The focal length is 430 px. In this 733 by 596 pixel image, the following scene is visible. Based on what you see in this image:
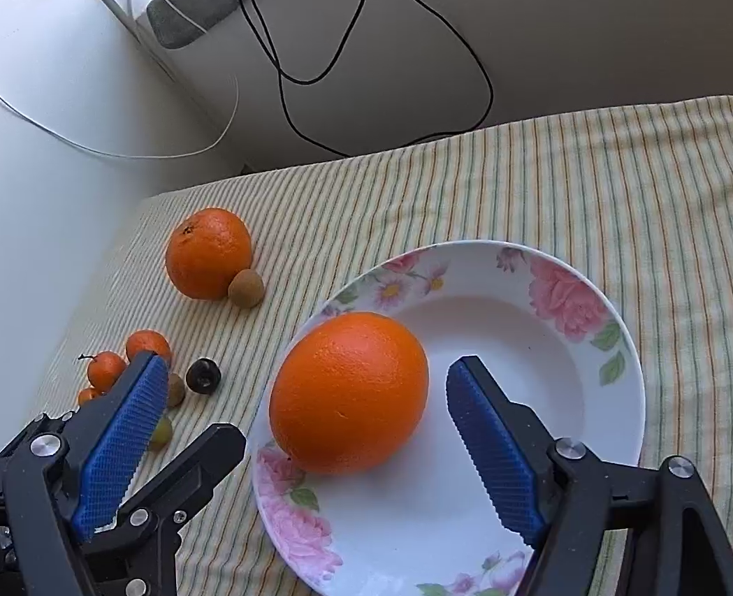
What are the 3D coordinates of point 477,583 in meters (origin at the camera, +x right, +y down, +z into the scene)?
(0.045, 0.108, 0.133)

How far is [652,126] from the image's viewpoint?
0.219 meters

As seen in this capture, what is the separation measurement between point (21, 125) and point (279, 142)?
37.4cm

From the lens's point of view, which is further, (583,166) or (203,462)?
(583,166)

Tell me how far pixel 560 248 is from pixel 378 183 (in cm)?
14.9

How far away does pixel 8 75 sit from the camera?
1.074 ft

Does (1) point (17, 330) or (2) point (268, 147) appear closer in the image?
(1) point (17, 330)

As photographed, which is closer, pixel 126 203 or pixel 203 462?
pixel 203 462

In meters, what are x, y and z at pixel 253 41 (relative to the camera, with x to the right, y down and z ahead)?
(-0.132, -0.316, 0.451)

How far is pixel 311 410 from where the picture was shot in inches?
6.46

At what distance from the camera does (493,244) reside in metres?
0.203

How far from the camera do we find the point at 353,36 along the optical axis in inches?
16.66

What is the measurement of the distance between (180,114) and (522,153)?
1.726 feet

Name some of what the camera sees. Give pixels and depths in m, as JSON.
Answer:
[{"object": "large orange", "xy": [350, 391], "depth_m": 0.161}, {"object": "flowered white plate", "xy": [511, 335], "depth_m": 0.200}]

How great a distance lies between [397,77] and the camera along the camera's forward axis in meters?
0.462

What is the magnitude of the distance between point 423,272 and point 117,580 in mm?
192

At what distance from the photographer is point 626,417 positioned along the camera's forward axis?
13.7 centimetres

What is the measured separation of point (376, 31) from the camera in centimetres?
41.3
